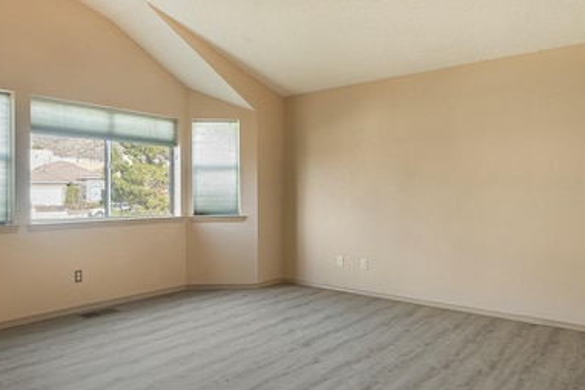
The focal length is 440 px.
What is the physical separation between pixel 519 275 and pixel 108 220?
4288 millimetres

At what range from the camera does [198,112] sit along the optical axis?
5.55m

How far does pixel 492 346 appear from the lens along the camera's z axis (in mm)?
3891

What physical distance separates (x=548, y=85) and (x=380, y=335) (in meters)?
2.87

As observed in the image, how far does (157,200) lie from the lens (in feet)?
17.4

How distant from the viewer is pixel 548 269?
457 cm

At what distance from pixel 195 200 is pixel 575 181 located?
13.2ft

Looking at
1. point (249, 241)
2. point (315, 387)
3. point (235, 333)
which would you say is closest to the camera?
point (315, 387)

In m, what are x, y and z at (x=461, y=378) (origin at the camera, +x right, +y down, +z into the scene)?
(1.11, 1.24, 3.19)

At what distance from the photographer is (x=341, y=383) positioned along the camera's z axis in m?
2.98

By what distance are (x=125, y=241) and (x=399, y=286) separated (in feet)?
10.6

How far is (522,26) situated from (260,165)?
311 cm

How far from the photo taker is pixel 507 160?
4.77m

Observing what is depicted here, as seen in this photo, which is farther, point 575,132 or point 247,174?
point 247,174

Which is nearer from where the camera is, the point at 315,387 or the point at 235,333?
the point at 315,387

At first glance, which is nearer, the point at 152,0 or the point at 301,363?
the point at 301,363

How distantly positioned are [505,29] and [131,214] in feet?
14.0

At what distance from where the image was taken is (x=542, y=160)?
4597 mm

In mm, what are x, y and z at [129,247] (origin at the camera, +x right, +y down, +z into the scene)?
(-1908, 614, 4852)

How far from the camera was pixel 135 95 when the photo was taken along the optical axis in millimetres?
4913

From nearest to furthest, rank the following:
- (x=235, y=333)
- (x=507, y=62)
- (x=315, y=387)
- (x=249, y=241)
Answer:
(x=315, y=387) < (x=235, y=333) < (x=507, y=62) < (x=249, y=241)

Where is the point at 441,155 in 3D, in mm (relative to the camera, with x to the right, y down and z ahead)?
(1585, -434, 5126)

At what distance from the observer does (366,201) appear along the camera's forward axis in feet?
18.2
